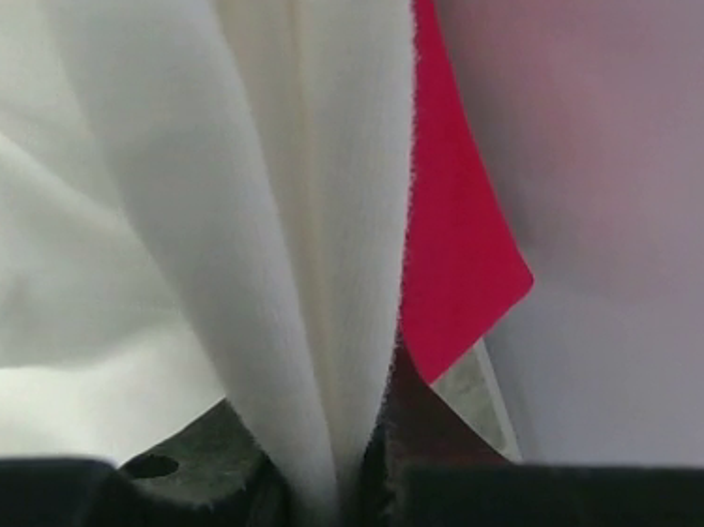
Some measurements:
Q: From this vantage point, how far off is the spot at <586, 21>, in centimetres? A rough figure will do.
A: I'd estimate 22 centimetres.
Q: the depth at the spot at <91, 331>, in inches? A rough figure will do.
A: Estimated at 9 inches.
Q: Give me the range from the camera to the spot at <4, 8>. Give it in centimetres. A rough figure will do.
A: The spot at <4, 8> sits about 20 centimetres away.
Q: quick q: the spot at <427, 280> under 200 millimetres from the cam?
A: No.
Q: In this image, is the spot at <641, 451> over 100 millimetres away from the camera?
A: Yes.
